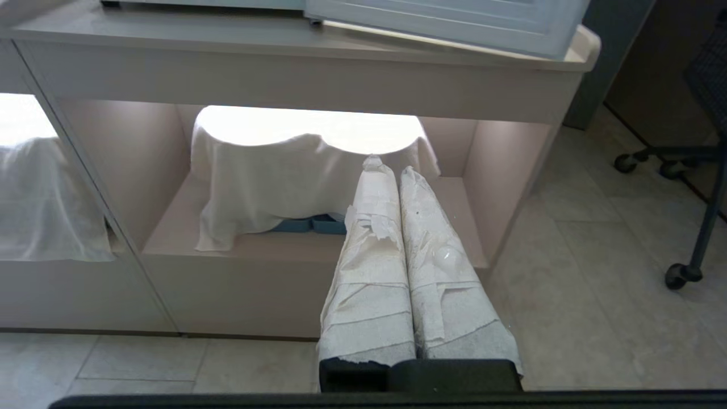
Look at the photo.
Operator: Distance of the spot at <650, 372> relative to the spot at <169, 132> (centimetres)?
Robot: Around 160.3 centimetres
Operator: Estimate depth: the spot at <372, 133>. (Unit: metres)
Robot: Around 0.819 metres
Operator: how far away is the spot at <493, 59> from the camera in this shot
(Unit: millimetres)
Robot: Around 541 millimetres
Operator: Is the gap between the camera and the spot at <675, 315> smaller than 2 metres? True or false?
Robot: True
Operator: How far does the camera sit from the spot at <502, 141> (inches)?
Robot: Around 32.5 inches
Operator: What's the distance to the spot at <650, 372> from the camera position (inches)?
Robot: Around 45.4 inches
